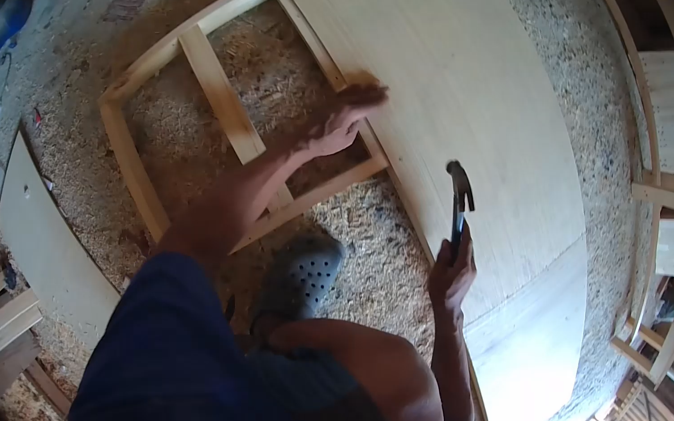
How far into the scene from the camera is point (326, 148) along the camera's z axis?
42.2 cm

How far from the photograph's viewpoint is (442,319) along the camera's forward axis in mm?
428

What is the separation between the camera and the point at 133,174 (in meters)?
0.46

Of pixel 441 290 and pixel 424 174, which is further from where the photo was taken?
pixel 424 174

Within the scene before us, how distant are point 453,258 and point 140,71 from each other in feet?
2.41

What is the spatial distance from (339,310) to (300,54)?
1.892ft

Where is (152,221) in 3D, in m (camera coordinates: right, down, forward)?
(-0.372, 0.018, 0.462)

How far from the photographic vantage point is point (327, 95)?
0.52 m

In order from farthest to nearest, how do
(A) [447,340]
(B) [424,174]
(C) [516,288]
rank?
1. (C) [516,288]
2. (B) [424,174]
3. (A) [447,340]

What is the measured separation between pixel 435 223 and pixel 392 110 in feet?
0.74

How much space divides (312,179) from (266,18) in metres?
0.39

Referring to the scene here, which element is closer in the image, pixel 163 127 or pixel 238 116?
pixel 238 116

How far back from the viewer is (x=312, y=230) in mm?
559

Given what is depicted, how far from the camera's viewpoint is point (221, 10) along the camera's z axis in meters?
0.42

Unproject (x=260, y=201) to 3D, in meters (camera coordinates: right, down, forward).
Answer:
(-0.104, -0.013, 0.361)

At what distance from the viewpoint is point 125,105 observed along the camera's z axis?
1.600 feet

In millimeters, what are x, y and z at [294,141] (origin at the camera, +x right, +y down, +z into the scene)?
(-65, -105, 408)

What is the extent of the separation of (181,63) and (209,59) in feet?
0.54

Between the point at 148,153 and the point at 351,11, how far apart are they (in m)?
0.53

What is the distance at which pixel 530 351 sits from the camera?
61.8 centimetres

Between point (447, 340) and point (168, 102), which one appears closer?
point (447, 340)

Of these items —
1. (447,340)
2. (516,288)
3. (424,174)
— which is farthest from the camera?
(516,288)

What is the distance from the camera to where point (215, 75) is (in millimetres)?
434
